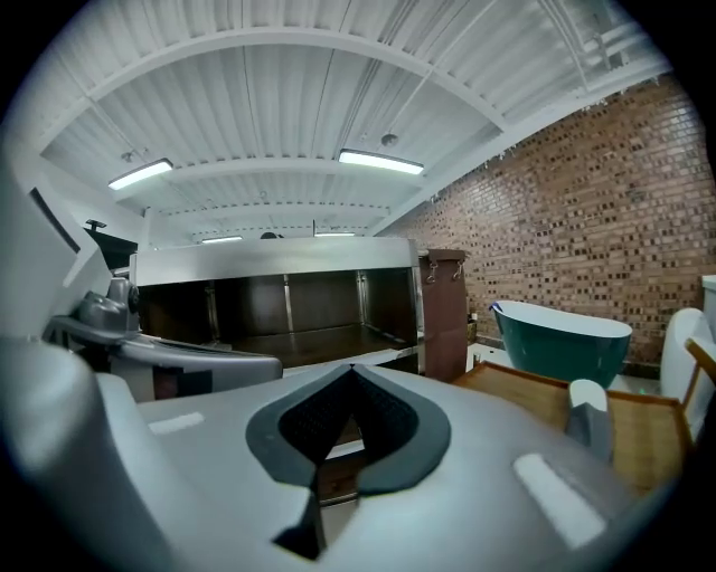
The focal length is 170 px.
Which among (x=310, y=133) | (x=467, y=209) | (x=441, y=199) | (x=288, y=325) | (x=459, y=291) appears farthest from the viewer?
(x=441, y=199)

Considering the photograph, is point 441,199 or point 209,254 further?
point 441,199

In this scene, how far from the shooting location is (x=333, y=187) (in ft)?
9.931

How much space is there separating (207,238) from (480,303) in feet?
20.970

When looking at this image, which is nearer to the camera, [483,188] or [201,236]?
[483,188]

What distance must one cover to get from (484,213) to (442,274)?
2.131 meters

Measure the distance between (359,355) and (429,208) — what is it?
10.413 feet

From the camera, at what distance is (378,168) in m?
2.445

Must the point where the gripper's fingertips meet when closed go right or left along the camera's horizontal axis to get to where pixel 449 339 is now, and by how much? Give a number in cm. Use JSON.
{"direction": "right", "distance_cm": 33.2}

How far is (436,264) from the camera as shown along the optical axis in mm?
486

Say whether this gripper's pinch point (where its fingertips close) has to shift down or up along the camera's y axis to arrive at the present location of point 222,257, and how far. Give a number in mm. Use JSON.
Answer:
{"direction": "up", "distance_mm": 105}

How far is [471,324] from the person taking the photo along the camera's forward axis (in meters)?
2.052

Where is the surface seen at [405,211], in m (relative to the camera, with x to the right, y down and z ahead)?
(1.096, -1.562, 3.503)

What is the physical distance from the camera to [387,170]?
2.512m

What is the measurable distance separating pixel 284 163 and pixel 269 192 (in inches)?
42.49

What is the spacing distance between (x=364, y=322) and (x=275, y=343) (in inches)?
16.85

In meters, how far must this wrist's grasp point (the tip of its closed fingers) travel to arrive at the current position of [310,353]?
0.420

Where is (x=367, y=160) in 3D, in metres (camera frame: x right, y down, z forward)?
(0.141, -1.497, 1.809)

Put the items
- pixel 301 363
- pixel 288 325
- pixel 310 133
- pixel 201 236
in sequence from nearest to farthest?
pixel 301 363 < pixel 288 325 < pixel 310 133 < pixel 201 236

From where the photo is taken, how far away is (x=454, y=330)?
1.764 feet

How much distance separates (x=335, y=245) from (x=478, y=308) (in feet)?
8.176

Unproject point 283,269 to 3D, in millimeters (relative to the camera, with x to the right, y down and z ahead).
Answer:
(-153, -26, 340)

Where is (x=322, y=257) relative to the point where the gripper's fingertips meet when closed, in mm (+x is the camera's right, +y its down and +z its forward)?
(-67, -108, 261)

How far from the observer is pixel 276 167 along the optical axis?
2004 mm

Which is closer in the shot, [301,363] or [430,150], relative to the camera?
[301,363]

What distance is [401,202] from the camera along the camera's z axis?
145.07 inches

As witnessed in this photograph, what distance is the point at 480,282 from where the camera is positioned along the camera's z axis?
6.614 feet
